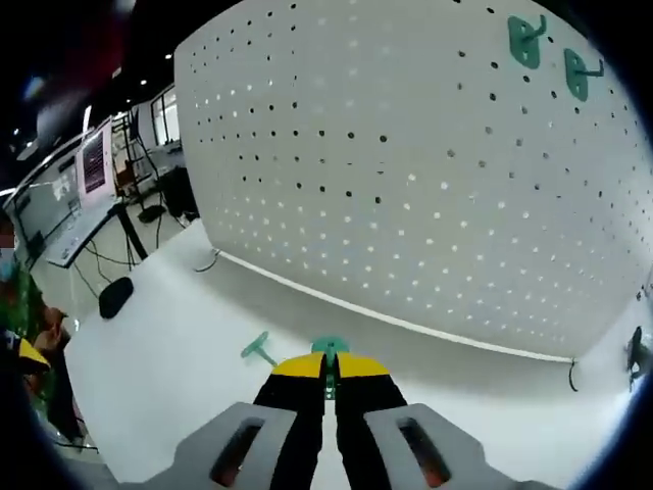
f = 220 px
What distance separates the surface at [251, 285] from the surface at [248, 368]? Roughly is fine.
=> approximately 13 cm
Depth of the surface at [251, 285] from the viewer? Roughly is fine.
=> approximately 31 cm
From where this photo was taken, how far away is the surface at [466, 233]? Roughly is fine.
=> approximately 15 cm
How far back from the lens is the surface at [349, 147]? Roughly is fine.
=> approximately 16 cm
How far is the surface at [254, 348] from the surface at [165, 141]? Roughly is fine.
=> approximately 581 cm
